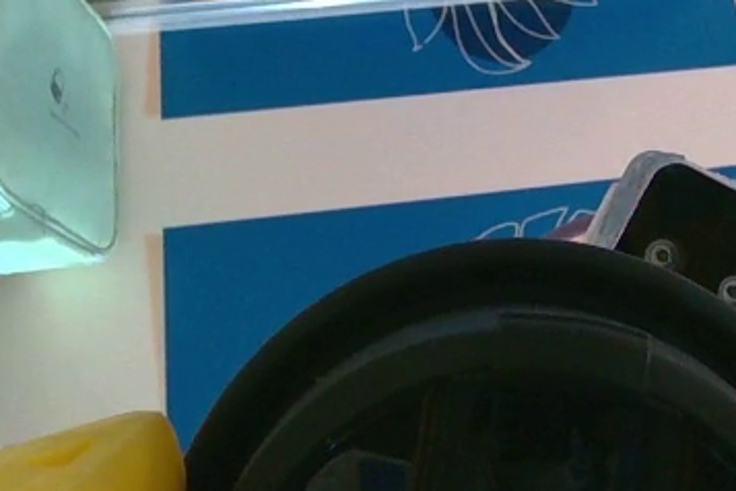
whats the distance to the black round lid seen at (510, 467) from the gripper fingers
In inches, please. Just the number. 0.3
